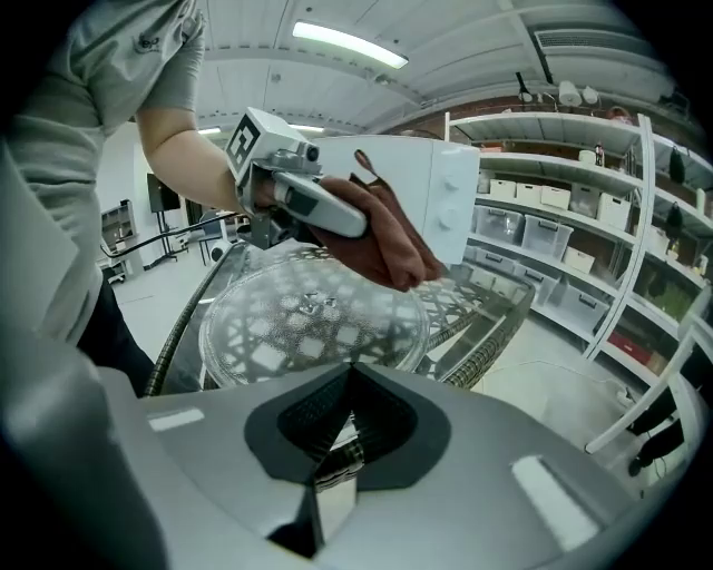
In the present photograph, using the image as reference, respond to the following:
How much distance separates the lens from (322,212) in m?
0.14

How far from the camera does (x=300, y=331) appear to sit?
167mm

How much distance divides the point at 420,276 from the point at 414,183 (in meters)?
0.25

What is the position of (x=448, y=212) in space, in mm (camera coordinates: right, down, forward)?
(179, -131, 284)

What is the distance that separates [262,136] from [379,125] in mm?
4465

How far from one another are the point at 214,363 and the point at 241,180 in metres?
0.18

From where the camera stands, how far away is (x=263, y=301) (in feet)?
0.68

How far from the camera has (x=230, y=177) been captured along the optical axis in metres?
0.16

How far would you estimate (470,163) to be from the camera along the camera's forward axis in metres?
0.24

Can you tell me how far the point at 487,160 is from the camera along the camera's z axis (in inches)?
48.46

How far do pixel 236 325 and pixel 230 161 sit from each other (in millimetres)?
186

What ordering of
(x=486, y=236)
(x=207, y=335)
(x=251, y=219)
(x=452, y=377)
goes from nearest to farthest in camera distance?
(x=452, y=377) < (x=207, y=335) < (x=251, y=219) < (x=486, y=236)

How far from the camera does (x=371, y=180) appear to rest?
0.30 meters

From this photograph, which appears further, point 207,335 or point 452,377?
point 207,335

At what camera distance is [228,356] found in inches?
4.88

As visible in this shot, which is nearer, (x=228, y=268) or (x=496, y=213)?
(x=228, y=268)

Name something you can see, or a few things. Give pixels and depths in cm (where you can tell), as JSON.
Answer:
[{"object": "bunched red-brown cloth", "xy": [383, 241], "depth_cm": 13.4}, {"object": "clear glass turntable plate", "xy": [316, 324]}]

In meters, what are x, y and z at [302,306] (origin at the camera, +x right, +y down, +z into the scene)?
(-0.066, 0.033, 0.204)
